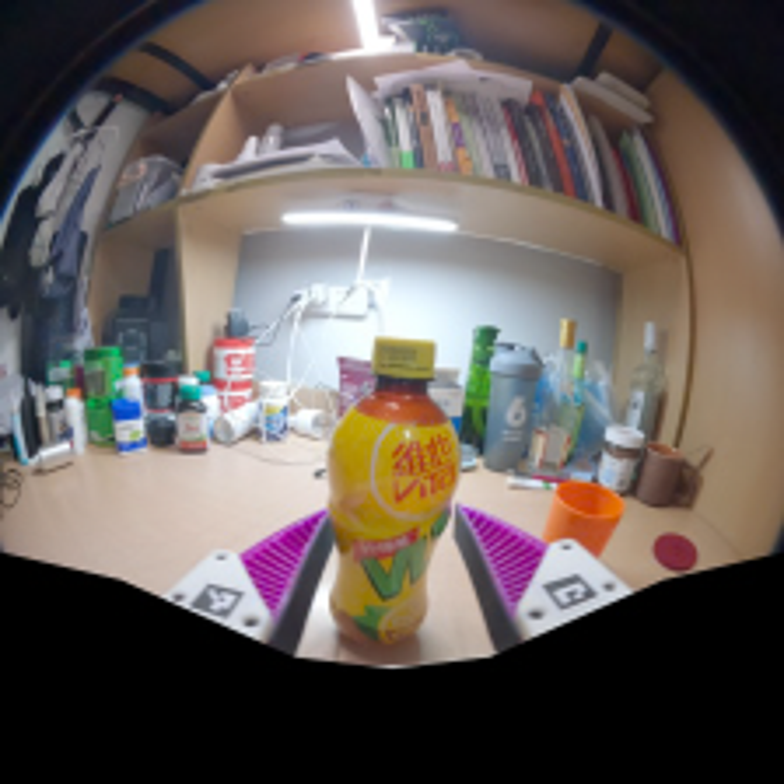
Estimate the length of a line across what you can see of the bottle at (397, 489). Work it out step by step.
Real span ≈ 5.6 cm
Edges: (330, 489), (453, 489)
Apparent span = 453 - 330 = 123 px
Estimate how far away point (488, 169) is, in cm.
39.0
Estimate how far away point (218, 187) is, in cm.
37.5
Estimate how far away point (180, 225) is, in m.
0.42
